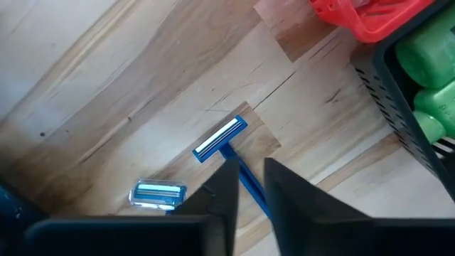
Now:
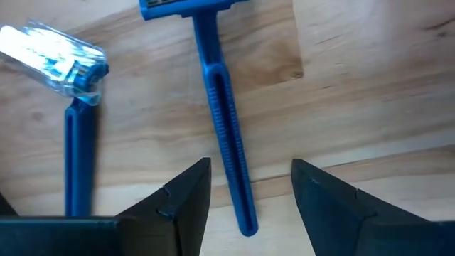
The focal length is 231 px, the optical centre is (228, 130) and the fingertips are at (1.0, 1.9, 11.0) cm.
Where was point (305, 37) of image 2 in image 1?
[272, 128]
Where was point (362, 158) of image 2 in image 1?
[334, 170]
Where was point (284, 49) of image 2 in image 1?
[265, 137]
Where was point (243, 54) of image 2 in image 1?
[246, 148]
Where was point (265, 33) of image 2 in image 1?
[253, 134]
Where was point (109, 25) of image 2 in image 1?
[174, 163]
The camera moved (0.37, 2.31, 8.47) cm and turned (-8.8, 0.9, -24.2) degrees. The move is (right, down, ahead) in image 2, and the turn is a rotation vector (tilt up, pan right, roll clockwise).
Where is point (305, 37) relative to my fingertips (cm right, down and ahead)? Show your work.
In image 1: (272, 128)
Lens distortion: small
With the camera's turn undone = (272, 128) rotated by (8.8, -0.9, 24.2) degrees = (273, 111)
Parallax in y = 111 − 37 = 74 px
Pixels from centre = 111 − 130 = -19 px
Depth = (focal length × move down − pixels from centre × move ahead) / parallax = (231 × 2.31 − (-19) × 8.47) / 74 = (533.61 − (-160.93)) / 74 = 694.54 / 74 = 9.4 cm
Right of the camera = (x − centre x) × depth / focal length = (305 − 228) × 9.4 / 231 = 3.1 cm
Down from the camera = (y − centre y) × depth / focal length = (37 − 130) × 9.4 / 231 = -3.8 cm
From the fingertips = (right, down, depth) − fingertips = (3.1, -3.8, 9.4) − (1.0, 1.9, 11.0) = (2.1, -5.7, -1.6) cm
Is that point where the fingertips would close? no
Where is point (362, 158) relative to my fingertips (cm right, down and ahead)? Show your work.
In image 1: (334, 170)
Lens distortion: small
With the camera's turn undone = (334, 170) rotated by (8.8, -0.9, 24.2) degrees = (309, 173)
Parallax in x = 309 − 362 = -53 px
Pixels from centre = 309 − 228 = 81 px
Depth = (focal length × move right − pixels from centre × move ahead) / parallax = (231 × 0.37 − 81 × 8.47) / (-53) = (85.47 − 686.07) / (-53) = -600.6 / (-53) = 11.3 cm
Right of the camera = (x − centre x) × depth / focal length = (362 − 228) × 11.3 / 231 = 6.6 cm
Down from the camera = (y − centre y) × depth / focal length = (158 − 130) × 11.3 / 231 = 1.4 cm
From the fingertips = (right, down, depth) − fingertips = (6.6, 1.4, 11.3) − (1.0, 1.9, 11.0) = (5.6, -0.5, 0.3) cm
Is that point where the fingertips would close? no
